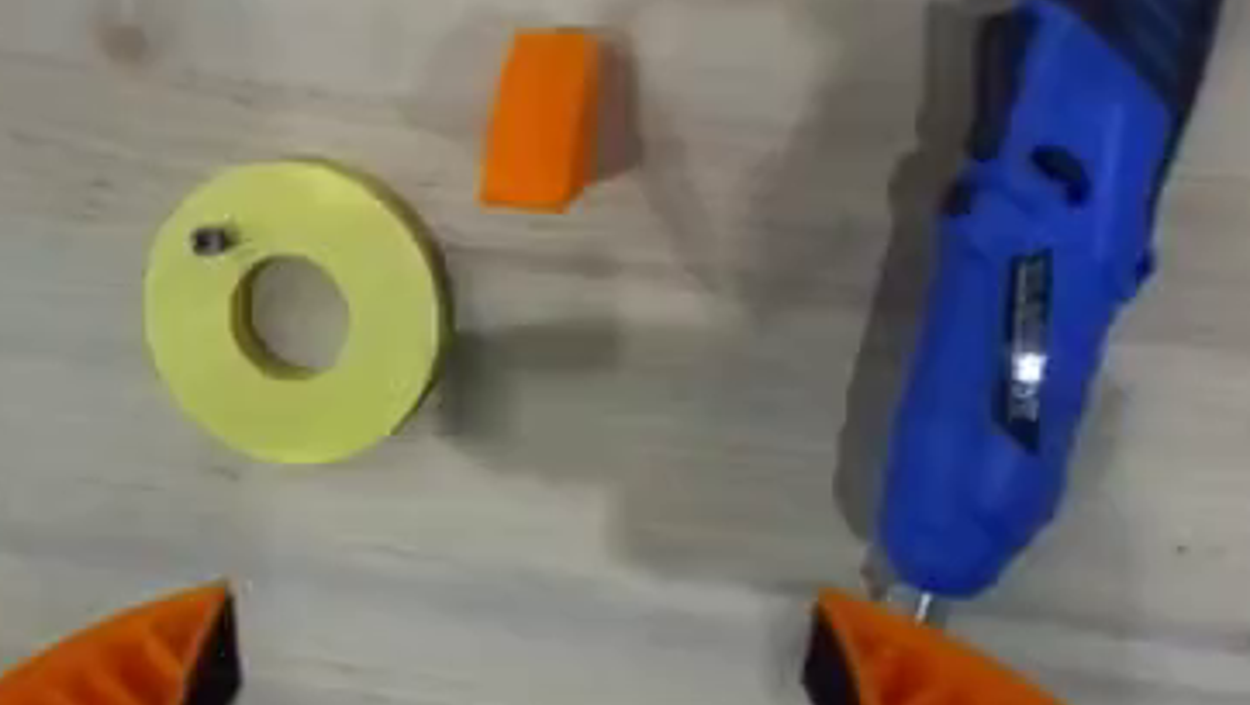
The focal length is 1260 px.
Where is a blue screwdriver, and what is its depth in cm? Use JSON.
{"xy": [1099, 46], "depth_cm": 30.2}
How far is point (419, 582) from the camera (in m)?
0.41
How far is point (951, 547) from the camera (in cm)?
34.3
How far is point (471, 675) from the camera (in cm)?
42.1
